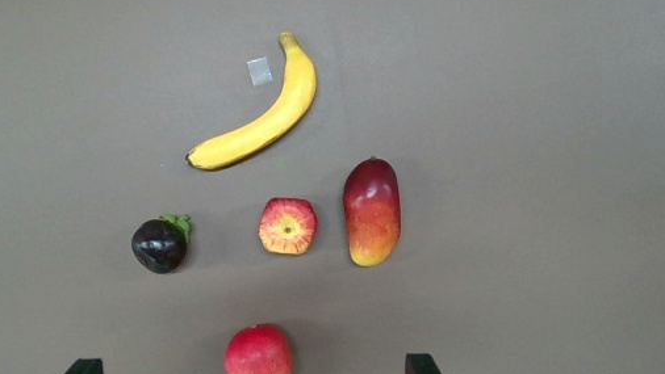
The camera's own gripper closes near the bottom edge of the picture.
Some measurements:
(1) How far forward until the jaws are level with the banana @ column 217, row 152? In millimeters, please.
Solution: 416 millimeters
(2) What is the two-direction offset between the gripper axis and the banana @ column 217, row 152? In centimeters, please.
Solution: 7.3 centimeters left; 5.1 centimeters up
